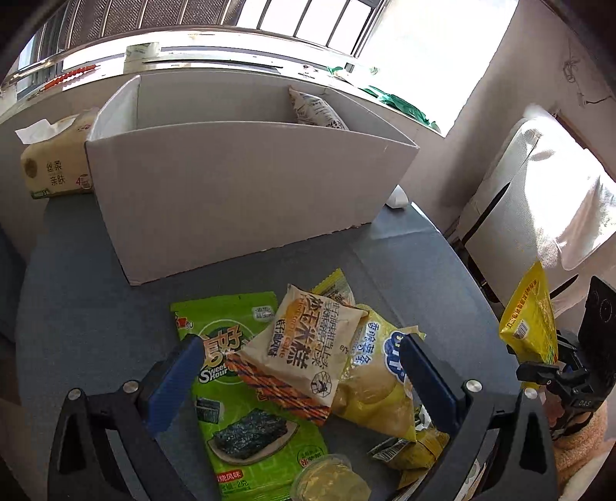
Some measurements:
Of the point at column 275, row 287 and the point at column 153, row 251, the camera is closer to the point at column 153, row 251.
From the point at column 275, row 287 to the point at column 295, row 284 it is 1.8 cm.
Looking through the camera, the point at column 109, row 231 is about 10.2 cm away.
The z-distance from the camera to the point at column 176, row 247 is 14.9 cm.
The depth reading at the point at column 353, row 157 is 17.1 cm.
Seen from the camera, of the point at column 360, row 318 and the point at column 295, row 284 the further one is the point at column 295, row 284.
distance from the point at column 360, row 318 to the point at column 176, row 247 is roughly 13.2 cm
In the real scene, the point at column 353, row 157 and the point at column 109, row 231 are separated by 18.0 cm, point to point.
